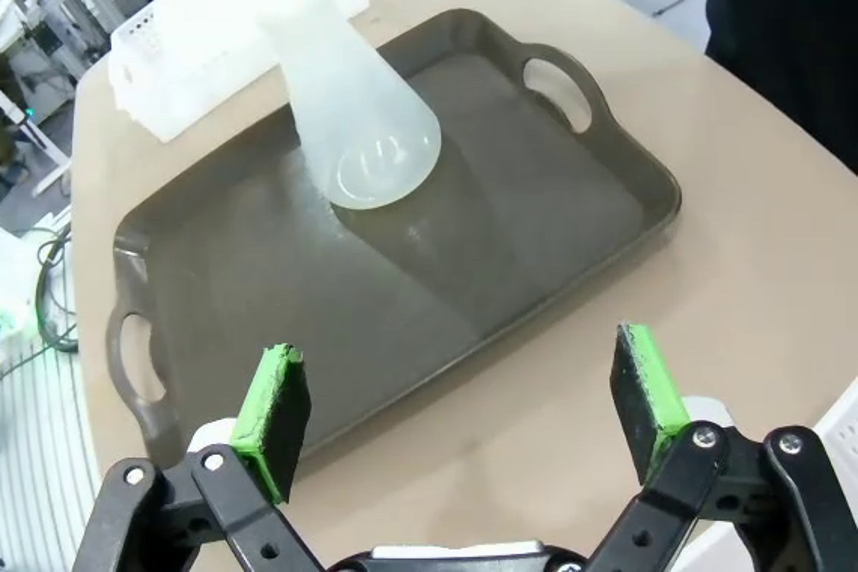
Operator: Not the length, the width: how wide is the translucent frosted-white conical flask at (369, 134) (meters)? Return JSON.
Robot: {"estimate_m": 0.073}
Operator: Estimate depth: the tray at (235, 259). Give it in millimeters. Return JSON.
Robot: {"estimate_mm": 407}
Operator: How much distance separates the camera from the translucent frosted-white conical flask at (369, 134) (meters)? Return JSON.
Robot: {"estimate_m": 0.348}
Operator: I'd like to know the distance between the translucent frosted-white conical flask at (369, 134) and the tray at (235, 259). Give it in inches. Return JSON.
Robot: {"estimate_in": 6.2}
